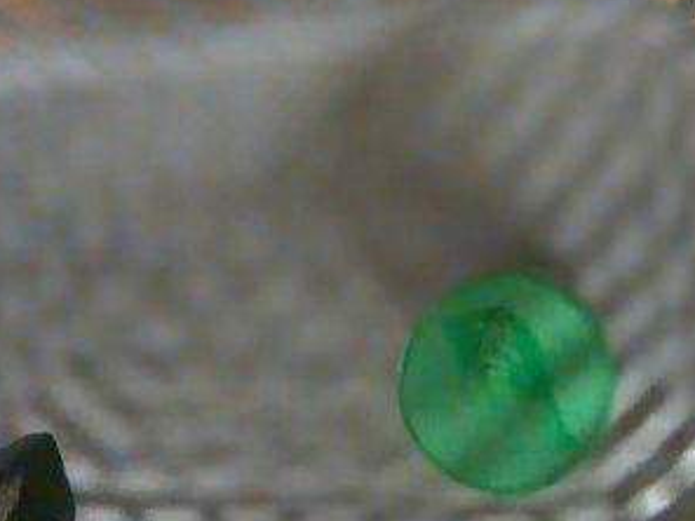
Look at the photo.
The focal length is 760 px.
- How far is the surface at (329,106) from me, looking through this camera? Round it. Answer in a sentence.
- Relative to the camera, the surface at (329,106) sits at a depth of 32 centimeters.
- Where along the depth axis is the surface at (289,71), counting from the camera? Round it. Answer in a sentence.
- Measured from the camera, the surface at (289,71) is 33 centimeters away.
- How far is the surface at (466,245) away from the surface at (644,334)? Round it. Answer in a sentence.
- The surface at (466,245) and the surface at (644,334) are 8 centimeters apart.
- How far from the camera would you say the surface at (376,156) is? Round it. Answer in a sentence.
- In this image, the depth of the surface at (376,156) is roughly 32 centimeters.
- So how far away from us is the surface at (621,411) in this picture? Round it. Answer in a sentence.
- The camera is separated from the surface at (621,411) by 30 centimeters.
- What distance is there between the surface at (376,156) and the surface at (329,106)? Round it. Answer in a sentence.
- The distance from the surface at (376,156) to the surface at (329,106) is 3 centimeters.
